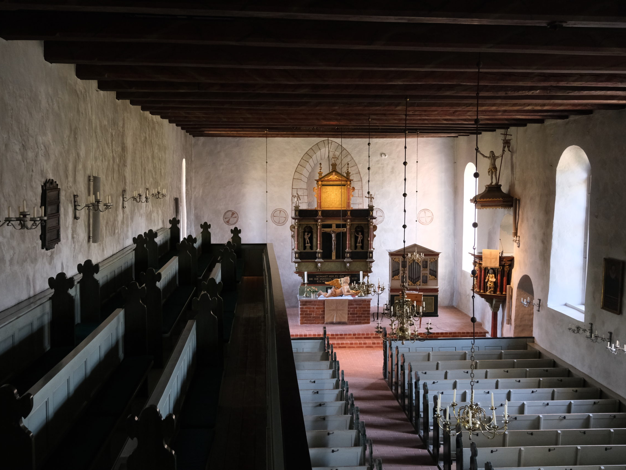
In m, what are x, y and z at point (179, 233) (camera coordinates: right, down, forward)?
(-3.15, -0.04, 13.13)

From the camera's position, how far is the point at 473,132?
1611 cm

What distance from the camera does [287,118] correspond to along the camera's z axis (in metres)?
12.9

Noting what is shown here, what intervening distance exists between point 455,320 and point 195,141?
1069 cm

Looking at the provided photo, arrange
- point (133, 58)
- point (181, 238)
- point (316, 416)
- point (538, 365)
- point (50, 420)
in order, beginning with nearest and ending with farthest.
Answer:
1. point (50, 420)
2. point (133, 58)
3. point (316, 416)
4. point (538, 365)
5. point (181, 238)

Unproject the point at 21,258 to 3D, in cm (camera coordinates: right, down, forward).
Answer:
(-309, 25, 593)

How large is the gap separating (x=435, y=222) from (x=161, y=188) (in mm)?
10338

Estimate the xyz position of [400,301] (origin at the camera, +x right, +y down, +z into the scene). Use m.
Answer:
(1.56, 1.20, 10.02)

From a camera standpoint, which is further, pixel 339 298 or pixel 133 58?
pixel 339 298

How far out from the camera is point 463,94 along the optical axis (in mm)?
8377

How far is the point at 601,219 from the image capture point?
10854 mm

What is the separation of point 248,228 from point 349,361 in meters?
6.62

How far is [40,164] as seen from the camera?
6410mm

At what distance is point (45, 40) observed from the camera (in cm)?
536

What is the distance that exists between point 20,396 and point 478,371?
9.65 m

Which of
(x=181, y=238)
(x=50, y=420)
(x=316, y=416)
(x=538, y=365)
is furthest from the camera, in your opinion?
(x=181, y=238)

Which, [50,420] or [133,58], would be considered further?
[133,58]

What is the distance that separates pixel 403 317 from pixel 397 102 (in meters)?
3.73

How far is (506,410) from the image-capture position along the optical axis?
8235 millimetres

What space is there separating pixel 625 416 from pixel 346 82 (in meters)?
7.05

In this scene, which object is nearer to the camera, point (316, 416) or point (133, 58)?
point (133, 58)

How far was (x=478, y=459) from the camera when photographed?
7764 mm

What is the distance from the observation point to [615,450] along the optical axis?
25.4ft
